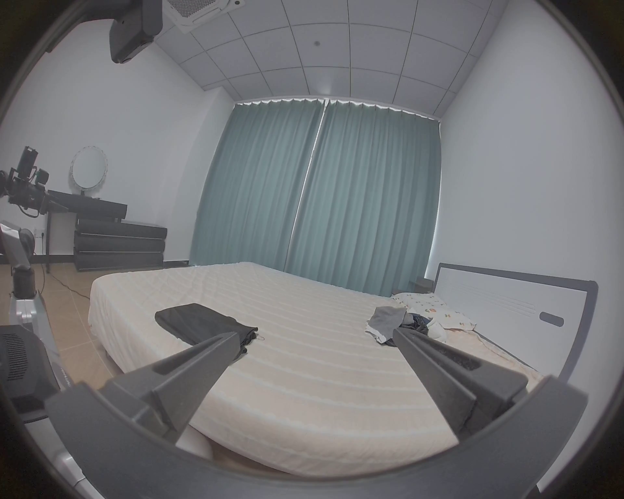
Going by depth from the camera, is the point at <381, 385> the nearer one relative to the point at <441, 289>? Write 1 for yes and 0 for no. 1
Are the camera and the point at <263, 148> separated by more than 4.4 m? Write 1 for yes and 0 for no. 0
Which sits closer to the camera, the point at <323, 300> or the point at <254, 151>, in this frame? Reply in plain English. The point at <323, 300> is nearer.
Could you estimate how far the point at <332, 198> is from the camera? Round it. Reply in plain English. The camera is 2.0 m from the point at <332, 198>.
